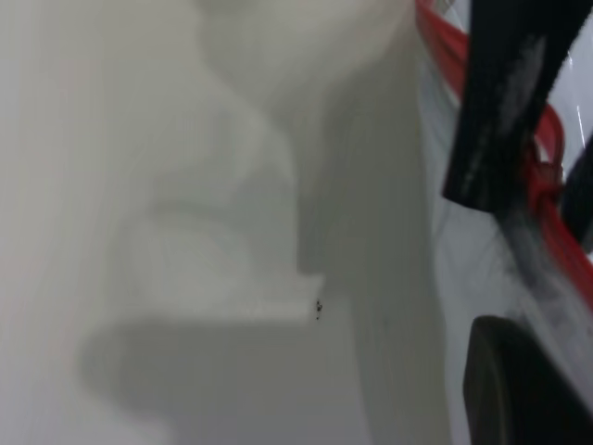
> Give me the range from the camera to pixel <138, 285>. Use cm.
22.8 centimeters.
> Report the depth value at pixel <288, 241>. Use cm.
24.1 centimeters.
> Tell me how far it is between pixel <288, 241> and pixel <310, 409>. Use cm.
6.9 centimeters.
> Give me the depth of pixel <38, 79>. Use cm.
23.8 centimeters.
> Range to pixel <70, 382> in cm?
21.6 centimeters.
> Distance of pixel <252, 83> relative to pixel <315, 426> in cm?
14.9 centimeters.
> Say the depth of pixel <252, 83>. Use cm.
25.5 centimeters.
